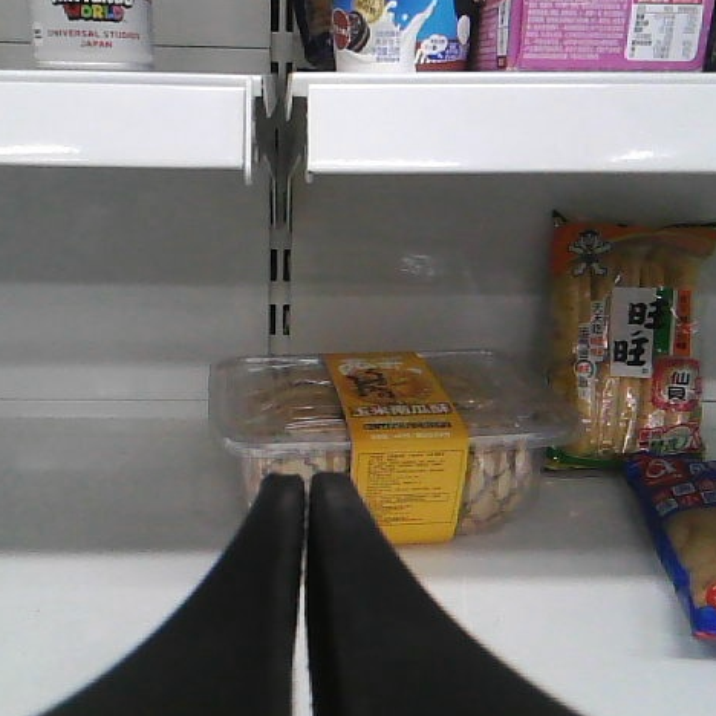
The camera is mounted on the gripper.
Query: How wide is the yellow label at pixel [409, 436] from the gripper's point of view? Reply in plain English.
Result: The real-world width of the yellow label at pixel [409, 436] is close to 72 millimetres.
